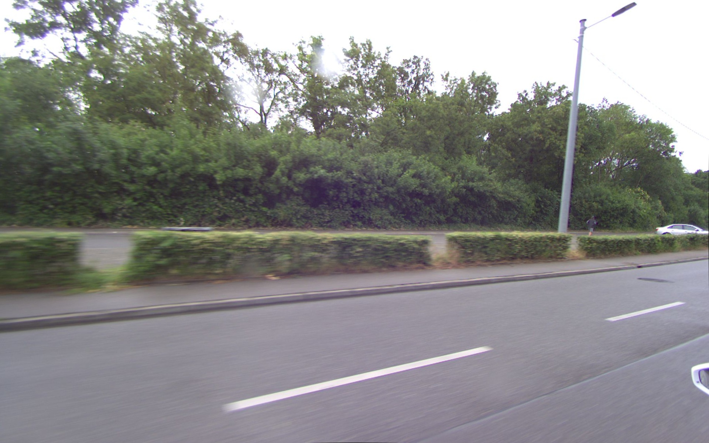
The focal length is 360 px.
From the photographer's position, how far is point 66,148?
734 inches

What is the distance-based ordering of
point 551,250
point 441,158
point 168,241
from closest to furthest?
point 168,241, point 551,250, point 441,158

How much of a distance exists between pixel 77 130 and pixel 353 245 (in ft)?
59.5

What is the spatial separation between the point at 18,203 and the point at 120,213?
4481 mm

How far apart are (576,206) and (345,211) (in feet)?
127

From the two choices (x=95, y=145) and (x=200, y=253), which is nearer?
(x=200, y=253)

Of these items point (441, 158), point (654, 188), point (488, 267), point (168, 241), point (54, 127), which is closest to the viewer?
point (168, 241)

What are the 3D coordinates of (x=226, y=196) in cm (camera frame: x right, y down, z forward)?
(-842, -172, 2336)

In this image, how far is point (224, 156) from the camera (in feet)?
75.3

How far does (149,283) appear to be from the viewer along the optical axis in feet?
21.7

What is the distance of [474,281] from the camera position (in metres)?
8.94

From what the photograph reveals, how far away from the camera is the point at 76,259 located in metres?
6.34

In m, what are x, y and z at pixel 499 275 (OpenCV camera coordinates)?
(3.69, 1.28, 9.47)

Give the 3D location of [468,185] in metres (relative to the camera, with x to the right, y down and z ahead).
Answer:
(10.71, -3.58, 35.09)

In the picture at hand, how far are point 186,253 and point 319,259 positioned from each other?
286cm

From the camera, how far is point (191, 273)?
710 centimetres

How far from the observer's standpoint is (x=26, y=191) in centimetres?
1866

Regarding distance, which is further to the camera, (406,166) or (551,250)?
(406,166)

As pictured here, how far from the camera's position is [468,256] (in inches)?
443

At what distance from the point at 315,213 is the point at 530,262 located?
1733 centimetres

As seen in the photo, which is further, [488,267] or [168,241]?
[488,267]

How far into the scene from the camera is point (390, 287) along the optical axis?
25.0 ft

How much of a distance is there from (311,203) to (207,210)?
905cm
